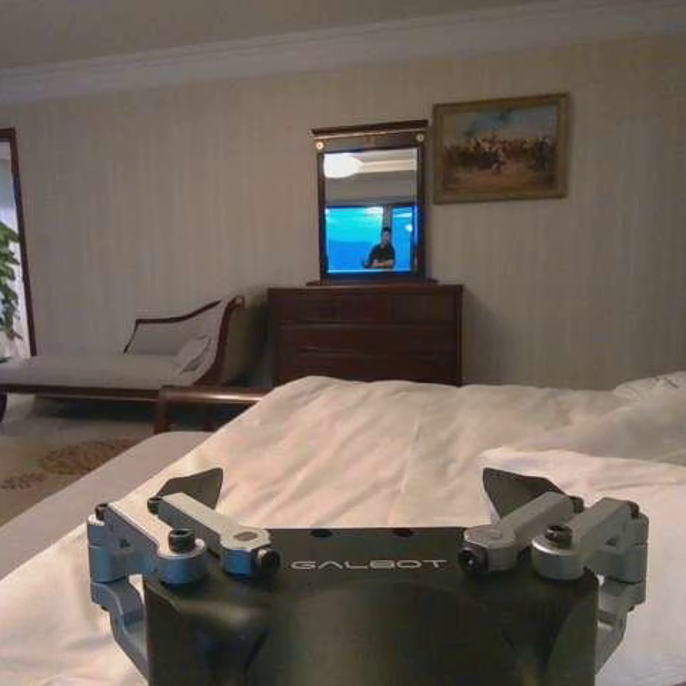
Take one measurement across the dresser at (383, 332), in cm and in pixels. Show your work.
True span ≈ 111.0 cm
Opposite edges: (270, 332), (460, 332)
Apparent span = 460 − 270 = 190 px
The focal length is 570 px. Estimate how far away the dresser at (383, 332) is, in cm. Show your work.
Distance from the camera = focal length × true span / apparent span = 570 × 111.0 / 190 = 333.0 cm
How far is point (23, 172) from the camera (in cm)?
415.2
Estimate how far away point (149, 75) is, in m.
3.844
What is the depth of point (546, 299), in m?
3.496
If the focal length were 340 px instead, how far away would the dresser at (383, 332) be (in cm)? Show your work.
Distance from the camera = focal length × true span / apparent span = 340 × 111.0 / 190 = 198.6 cm
